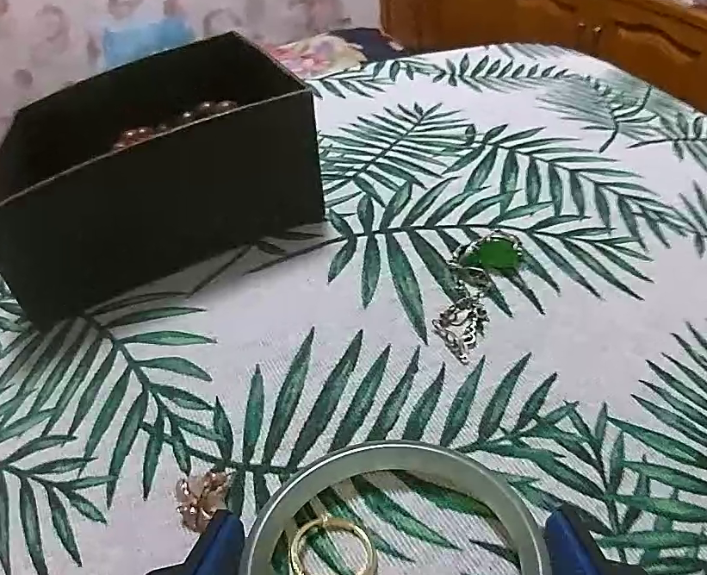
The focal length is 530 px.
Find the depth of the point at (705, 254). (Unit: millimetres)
It's roughly 188 millimetres from the lens.
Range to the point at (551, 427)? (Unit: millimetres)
Close to 135 millimetres.
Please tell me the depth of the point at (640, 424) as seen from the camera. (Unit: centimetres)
Roughly 13.3 centimetres.
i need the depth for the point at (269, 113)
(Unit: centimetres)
Looks like 17.6 centimetres.
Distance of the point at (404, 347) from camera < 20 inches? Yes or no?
yes
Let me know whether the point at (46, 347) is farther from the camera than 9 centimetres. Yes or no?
yes
